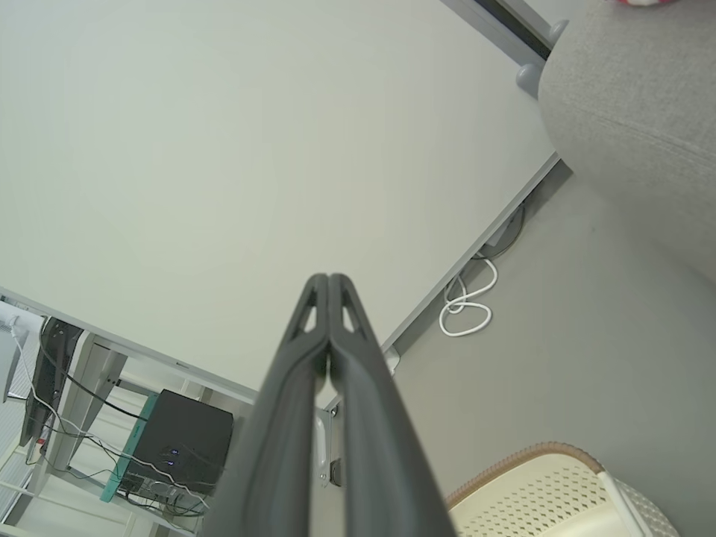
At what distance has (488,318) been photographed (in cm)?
79.3

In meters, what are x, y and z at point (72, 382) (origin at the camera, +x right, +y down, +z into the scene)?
(-0.858, 0.344, 1.020)

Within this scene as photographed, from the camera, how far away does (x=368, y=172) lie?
0.715m

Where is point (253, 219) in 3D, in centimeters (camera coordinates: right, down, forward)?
(-21.7, -10.0, 74.2)

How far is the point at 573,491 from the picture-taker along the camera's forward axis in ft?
1.446

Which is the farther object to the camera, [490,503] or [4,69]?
[4,69]

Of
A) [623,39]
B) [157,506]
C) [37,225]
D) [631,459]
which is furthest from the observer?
[157,506]

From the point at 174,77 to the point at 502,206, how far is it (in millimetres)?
668

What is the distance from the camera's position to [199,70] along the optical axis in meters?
0.592

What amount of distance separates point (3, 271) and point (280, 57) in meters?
0.779

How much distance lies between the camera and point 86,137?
626 mm

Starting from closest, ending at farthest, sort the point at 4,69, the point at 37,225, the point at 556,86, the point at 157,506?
1. the point at 556,86
2. the point at 4,69
3. the point at 37,225
4. the point at 157,506

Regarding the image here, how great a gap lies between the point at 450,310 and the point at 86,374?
3.781 ft

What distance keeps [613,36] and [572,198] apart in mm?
497

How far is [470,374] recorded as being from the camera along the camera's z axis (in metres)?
0.766

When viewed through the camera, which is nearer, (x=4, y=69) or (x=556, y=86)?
(x=556, y=86)

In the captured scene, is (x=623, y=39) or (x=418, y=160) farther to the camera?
(x=418, y=160)

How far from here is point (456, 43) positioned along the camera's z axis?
2.018 feet

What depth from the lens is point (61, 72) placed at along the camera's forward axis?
0.567 metres

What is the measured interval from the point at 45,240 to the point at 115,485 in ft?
4.791

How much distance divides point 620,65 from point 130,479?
7.309 ft

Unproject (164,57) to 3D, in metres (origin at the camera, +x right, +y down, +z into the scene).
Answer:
(-0.323, -0.352, 0.576)

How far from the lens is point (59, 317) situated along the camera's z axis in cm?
82.2
